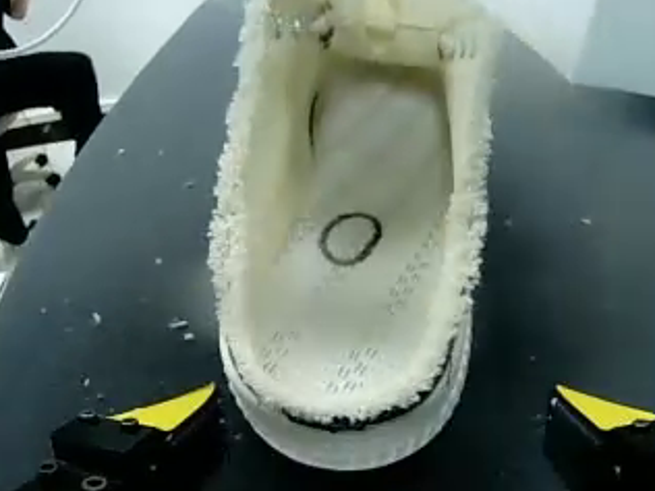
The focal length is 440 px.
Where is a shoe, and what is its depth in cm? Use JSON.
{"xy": [353, 170], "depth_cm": 20.7}
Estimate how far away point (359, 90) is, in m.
0.240
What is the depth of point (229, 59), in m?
0.327
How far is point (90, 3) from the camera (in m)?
1.162
